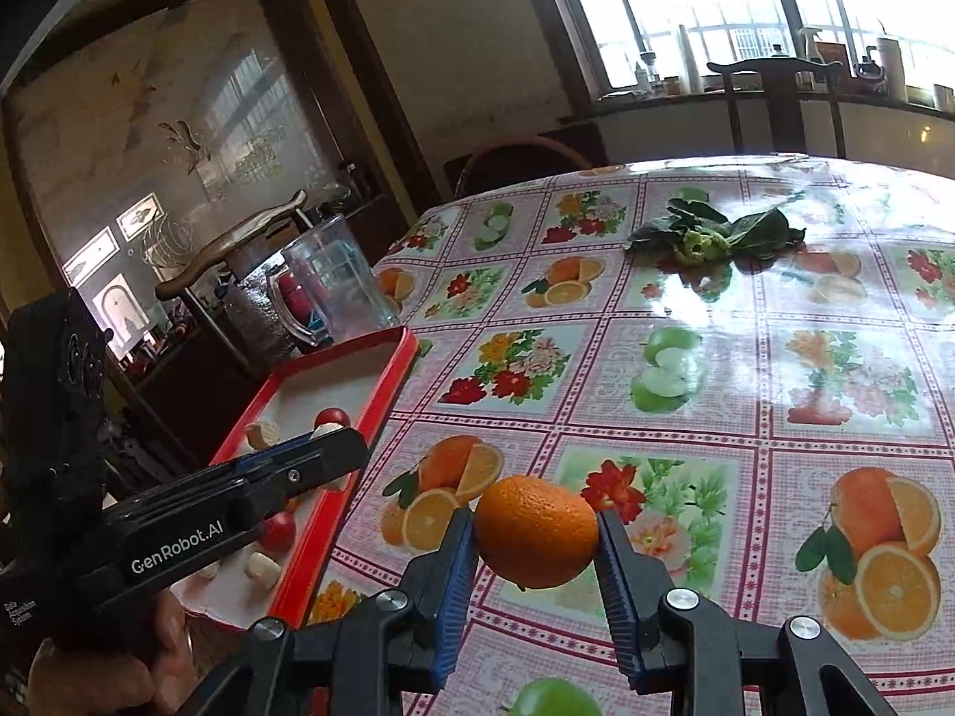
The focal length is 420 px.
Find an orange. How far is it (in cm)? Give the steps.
Pixel: (535, 528)
Edges: (476, 508), (591, 558)
Size in pixels = √((591 - 476)² + (558 - 508)²) = 125 px
Actual size ≈ 3.3 cm
Distance from the camera = focal length · actual size / size in pixels = 420 · 3.3 / 125 = 11.1 cm
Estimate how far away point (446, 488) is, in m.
0.252
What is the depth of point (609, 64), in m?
1.263
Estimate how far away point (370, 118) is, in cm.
139.9
